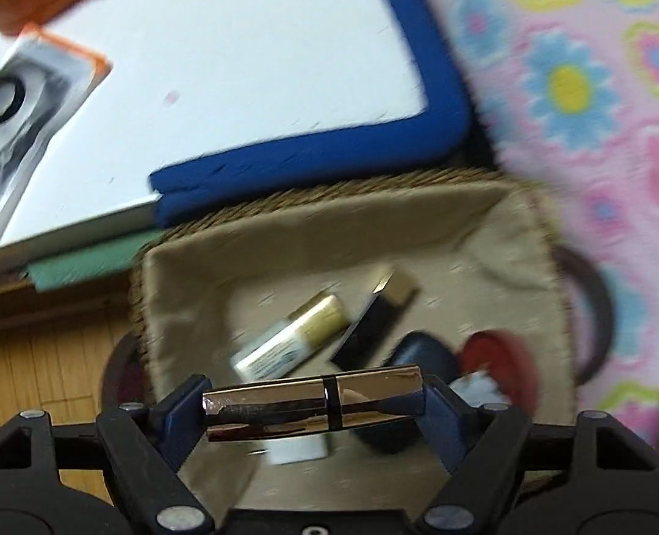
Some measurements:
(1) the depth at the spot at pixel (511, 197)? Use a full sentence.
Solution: By my estimate, the spot at pixel (511, 197) is 24.0cm from the camera.
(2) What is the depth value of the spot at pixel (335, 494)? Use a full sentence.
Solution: Relative to the camera, the spot at pixel (335, 494) sits at a depth of 28.4cm.
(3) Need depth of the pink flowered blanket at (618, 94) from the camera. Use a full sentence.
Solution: From the viewpoint of this photo, the pink flowered blanket at (618, 94) is 20.4cm away.
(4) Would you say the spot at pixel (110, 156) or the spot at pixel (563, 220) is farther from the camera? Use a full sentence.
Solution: Ranking the spot at pixel (110, 156) and the spot at pixel (563, 220) by depth, the farther comes out as the spot at pixel (110, 156).
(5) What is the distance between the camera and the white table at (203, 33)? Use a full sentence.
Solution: Measured from the camera, the white table at (203, 33) is 29.8cm away.
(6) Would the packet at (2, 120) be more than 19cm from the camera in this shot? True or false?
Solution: true
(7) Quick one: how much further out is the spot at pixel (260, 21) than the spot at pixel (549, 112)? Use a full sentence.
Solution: Behind the spot at pixel (549, 112), at a greater camera distance, sits the spot at pixel (260, 21), by 6.9cm.
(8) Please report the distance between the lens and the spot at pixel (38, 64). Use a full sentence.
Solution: The spot at pixel (38, 64) has a depth from the camera of 27.6cm.
